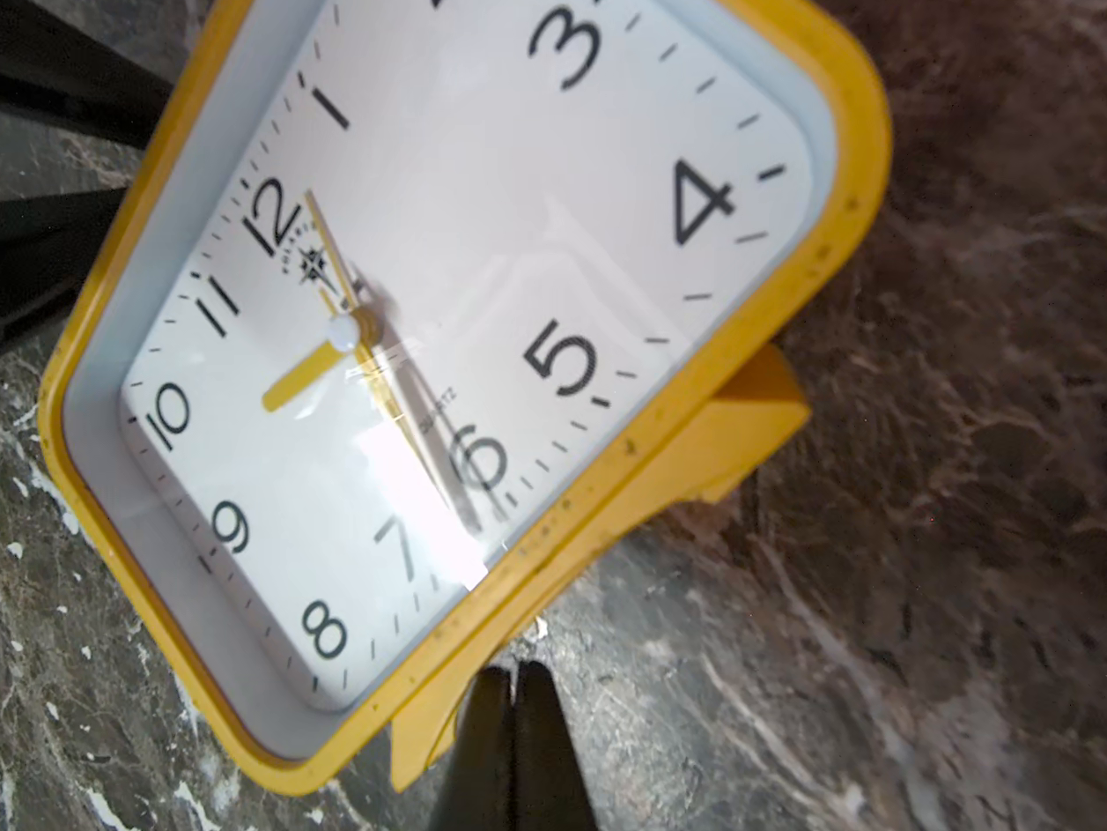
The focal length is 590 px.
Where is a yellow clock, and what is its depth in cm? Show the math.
Pixel: (516, 166)
Endpoints: (140, 174), (761, 459)
Apparent size = √((761 − 140)² + (459 − 174)²) = 683 px
True size ≈ 11.0 cm
Distance from the camera = focal length × true size / apparent size = 590 × 11.0 / 683 = 9.5 cm
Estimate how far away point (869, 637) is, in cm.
10.5
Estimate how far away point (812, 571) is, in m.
0.107
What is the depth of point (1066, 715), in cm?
9.4
